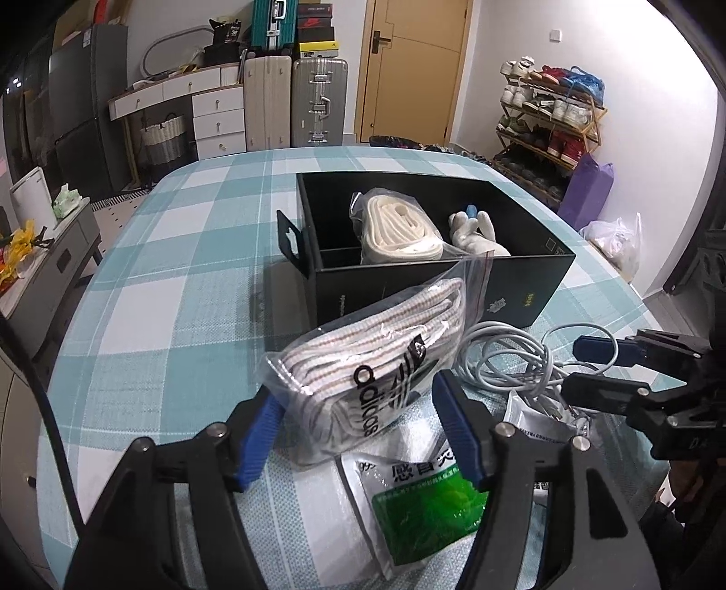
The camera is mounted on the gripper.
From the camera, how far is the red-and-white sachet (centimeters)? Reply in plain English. No red-and-white sachet in view, so I can't say.
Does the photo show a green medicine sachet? Yes
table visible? Yes
